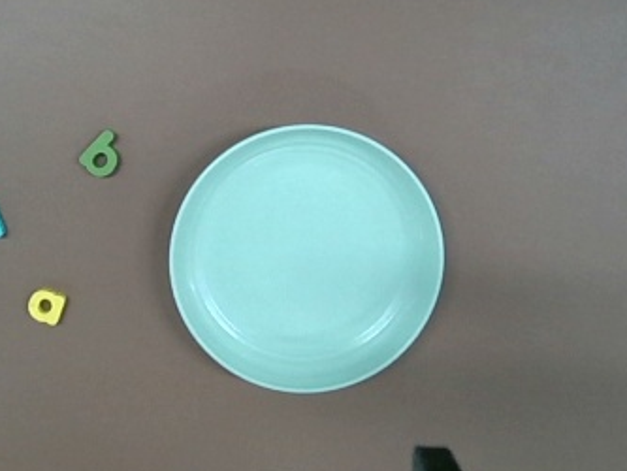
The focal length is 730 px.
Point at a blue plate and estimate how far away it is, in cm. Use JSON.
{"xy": [309, 245], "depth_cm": 54.7}
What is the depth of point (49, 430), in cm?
57.2
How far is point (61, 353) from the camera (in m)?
0.562
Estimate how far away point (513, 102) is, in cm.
53.7
